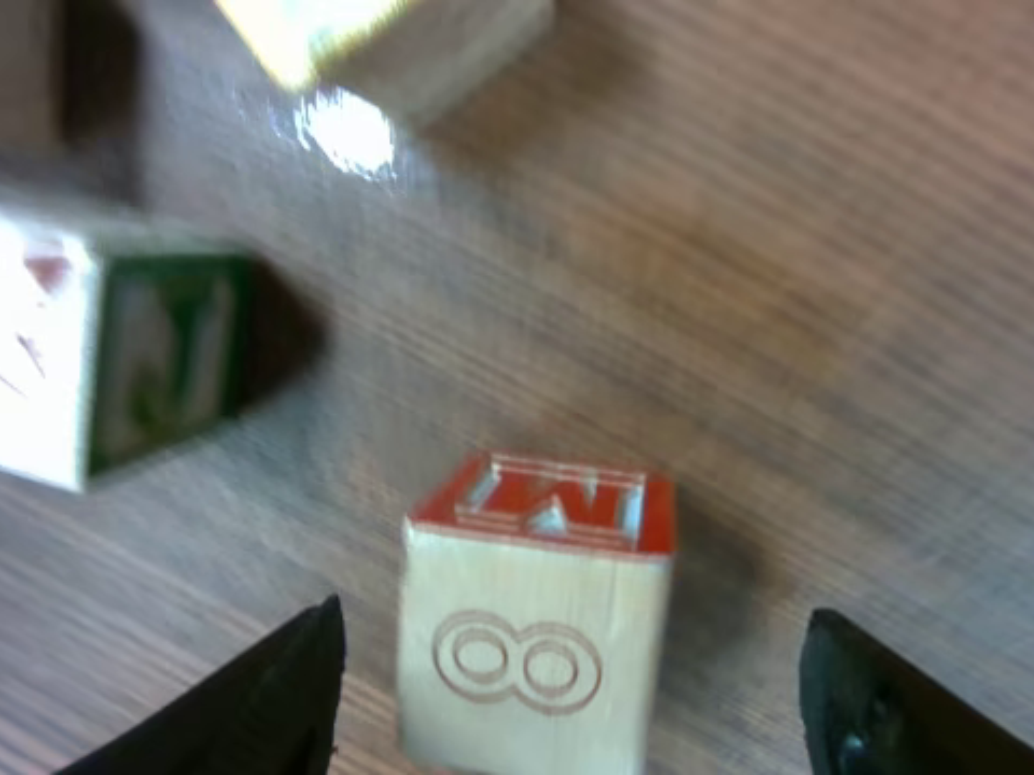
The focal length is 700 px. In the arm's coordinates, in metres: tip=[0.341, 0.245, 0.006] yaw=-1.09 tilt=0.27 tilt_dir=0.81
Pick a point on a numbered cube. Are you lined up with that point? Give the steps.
Numbered cube: at (539, 539)
Spot straight below the gripper: (571, 642)
Error right in the image ~ -0.001 m
Error up in the image ~ 0.021 m
Image right, in the arm's axes = (cos(yaw), sin(yaw)) = (cos(-1.09), sin(-1.09)) = (0.462, -0.887)
Image up, in the arm's axes = (-sin(yaw), cos(yaw)) = (0.887, 0.462)
Move = error right * image right + error up * image up = -0.001 * (0.462, -0.887) + 0.021 * (0.887, 0.462) = (0.018, 0.011) m
Target = tip + move = (0.341, 0.245) + (0.018, 0.011) = (0.359, 0.256) m
Distance to move = sqrt(0.018**2 + 0.011**2) = 0.021 m
Lined up (within 0.02 m)? 0.021 >= 0.02, so no
